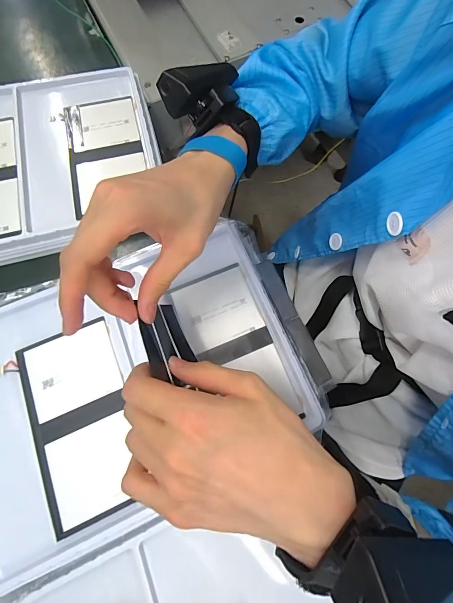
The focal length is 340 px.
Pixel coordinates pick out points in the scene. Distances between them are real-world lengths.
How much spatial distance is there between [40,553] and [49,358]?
0.163 meters

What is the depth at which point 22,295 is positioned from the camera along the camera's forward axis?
0.386 meters

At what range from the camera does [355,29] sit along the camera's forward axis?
10.94 inches

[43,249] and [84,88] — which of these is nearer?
[43,249]

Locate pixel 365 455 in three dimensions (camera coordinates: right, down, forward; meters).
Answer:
(0.204, 0.217, 0.524)

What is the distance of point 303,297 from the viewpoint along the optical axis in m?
0.529

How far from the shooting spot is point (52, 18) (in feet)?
1.867

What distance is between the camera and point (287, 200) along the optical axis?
4.086 feet

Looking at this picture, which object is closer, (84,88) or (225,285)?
(225,285)

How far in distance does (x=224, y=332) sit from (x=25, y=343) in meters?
0.208

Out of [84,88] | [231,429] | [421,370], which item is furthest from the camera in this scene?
[84,88]

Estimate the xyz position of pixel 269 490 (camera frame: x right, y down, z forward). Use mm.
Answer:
(25, 103, 207)

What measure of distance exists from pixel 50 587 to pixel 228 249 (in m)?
0.346

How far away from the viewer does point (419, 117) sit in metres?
0.253

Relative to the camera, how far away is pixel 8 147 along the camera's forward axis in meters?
0.419

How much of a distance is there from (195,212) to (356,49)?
0.230m

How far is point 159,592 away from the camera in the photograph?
0.344m

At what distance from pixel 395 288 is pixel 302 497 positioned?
17.1 cm

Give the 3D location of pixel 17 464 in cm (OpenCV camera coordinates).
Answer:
(-18.9, 14.4, 34.5)

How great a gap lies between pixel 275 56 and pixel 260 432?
0.315 m

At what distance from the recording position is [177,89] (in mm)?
238

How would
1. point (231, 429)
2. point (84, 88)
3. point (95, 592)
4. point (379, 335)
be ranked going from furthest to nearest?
point (84, 88)
point (379, 335)
point (95, 592)
point (231, 429)

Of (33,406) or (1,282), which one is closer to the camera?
(33,406)
